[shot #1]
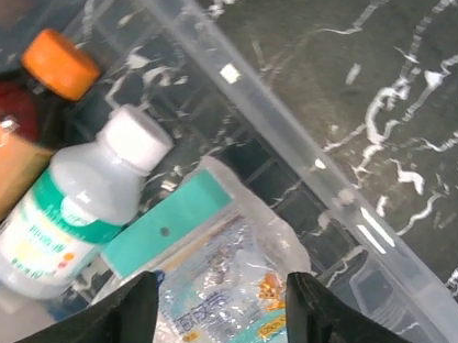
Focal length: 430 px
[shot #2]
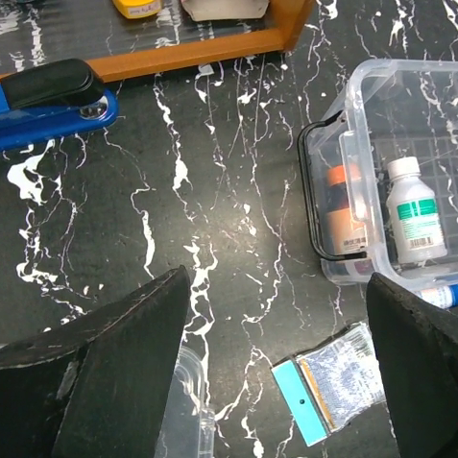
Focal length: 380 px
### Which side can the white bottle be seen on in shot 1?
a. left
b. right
a.

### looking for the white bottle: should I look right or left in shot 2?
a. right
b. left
a.

